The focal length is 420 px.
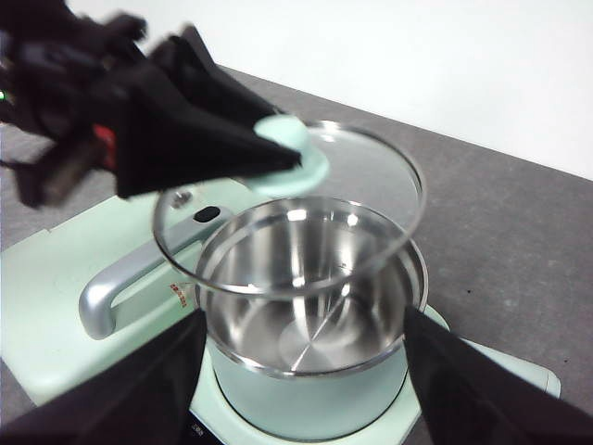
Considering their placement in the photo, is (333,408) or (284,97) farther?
(284,97)

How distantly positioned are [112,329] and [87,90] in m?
0.19

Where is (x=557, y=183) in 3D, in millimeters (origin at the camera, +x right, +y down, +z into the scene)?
(352, -53, 583)

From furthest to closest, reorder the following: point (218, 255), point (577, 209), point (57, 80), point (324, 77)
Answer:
point (324, 77) > point (577, 209) > point (218, 255) > point (57, 80)

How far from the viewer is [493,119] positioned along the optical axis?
0.64 metres

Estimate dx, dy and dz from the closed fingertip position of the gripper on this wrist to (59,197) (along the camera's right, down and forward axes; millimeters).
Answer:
(-107, -40, 59)

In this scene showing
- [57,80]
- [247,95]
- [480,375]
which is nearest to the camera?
[480,375]

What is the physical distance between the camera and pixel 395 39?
0.67 metres

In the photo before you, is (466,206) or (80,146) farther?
(466,206)

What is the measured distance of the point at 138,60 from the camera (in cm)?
19.3

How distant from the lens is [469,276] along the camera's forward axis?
1.499 feet

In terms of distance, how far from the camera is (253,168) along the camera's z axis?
20.5cm

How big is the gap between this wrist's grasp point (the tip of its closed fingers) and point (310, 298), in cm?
24.3

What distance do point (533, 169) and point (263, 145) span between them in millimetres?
540

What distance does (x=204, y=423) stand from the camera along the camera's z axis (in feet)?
0.95

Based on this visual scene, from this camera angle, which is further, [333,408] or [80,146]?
[333,408]

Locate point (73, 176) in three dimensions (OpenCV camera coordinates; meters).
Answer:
(-0.102, -0.020, 0.187)

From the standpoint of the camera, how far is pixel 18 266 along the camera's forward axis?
36.6cm

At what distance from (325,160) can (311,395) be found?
133 millimetres

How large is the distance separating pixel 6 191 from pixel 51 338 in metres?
0.41

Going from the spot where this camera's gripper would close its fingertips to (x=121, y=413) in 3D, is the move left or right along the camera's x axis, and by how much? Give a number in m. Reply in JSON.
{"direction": "left", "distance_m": 0.034}

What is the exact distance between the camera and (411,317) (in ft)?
0.37

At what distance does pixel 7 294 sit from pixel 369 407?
298 millimetres

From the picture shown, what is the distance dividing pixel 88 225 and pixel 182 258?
0.12 meters

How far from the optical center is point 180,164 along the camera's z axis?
0.20 meters

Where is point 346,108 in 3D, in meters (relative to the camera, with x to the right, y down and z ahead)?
(0.079, -0.213, 0.788)

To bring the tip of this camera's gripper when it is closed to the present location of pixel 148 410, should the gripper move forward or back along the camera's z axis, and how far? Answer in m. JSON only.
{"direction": "back", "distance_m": 0.036}
